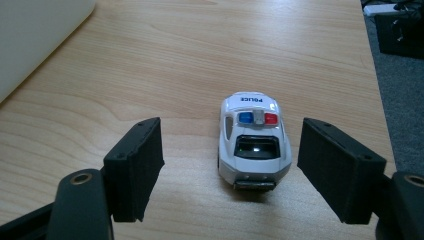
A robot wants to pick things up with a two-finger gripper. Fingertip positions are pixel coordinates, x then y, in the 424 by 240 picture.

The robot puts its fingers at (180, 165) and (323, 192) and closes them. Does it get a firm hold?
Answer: Yes

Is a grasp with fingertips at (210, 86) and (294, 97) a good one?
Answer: No

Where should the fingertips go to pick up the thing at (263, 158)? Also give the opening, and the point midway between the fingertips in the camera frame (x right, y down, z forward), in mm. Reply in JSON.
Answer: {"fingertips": [[202, 135], [298, 141]], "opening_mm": 61, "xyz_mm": [25, 12, 139]}

